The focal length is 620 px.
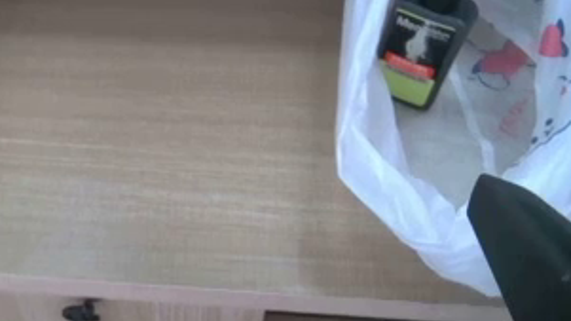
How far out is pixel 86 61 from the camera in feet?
1.861

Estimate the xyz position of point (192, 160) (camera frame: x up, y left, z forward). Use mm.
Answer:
(0, 78, 512)

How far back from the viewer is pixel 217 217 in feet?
1.574

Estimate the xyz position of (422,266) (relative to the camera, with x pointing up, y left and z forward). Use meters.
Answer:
(-0.078, -0.095, 0.483)

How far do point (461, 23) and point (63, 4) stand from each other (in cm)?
36.2

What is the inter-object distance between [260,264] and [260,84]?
18.6cm

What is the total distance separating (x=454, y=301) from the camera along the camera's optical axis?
18.33 inches

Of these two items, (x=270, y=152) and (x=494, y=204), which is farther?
(x=270, y=152)

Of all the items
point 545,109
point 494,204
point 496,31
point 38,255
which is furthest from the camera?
point 496,31

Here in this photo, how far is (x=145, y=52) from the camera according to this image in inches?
23.04

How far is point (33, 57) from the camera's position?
0.560m

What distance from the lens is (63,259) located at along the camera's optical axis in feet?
1.429

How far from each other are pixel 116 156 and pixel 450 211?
10.01 inches

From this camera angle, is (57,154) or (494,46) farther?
(494,46)

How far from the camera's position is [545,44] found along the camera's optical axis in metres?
0.529

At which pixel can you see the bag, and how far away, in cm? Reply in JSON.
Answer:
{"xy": [471, 101], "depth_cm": 59.6}

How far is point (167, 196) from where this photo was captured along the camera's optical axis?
1.593 feet

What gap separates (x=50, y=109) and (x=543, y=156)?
1.222 ft
